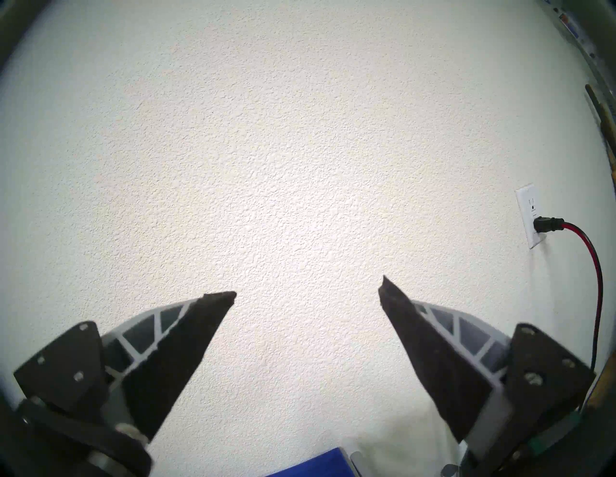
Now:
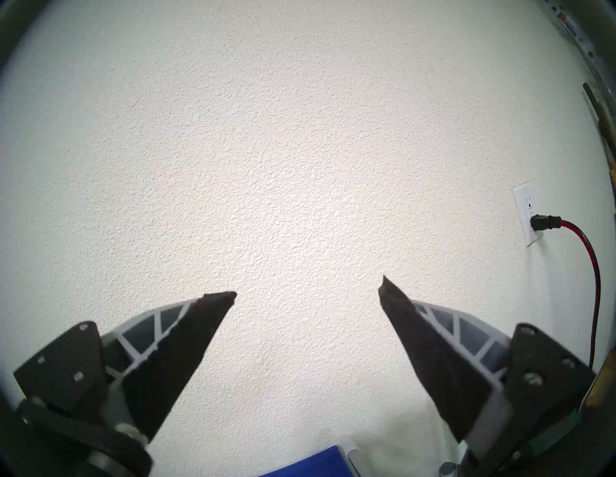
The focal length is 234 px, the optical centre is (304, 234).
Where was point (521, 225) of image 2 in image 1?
[524, 227]
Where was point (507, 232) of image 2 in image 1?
[510, 234]
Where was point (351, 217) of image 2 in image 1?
[354, 219]
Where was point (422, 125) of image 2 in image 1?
[426, 127]
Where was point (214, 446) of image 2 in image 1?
[217, 447]
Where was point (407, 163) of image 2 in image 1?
[410, 165]
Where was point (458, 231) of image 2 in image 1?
[461, 233]
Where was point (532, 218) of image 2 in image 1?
[535, 220]
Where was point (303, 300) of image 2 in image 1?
[307, 301]
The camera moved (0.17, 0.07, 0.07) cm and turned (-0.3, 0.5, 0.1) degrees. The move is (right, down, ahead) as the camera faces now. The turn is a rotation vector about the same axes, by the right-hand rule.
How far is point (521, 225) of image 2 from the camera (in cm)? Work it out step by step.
In image 1: (524, 227)
Lens distortion: too large to triangulate
Depth by eye ≈ 36.6 cm
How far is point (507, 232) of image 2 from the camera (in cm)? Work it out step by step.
In image 1: (510, 234)
Lens distortion: too large to triangulate
Depth by eye ≈ 35.8 cm
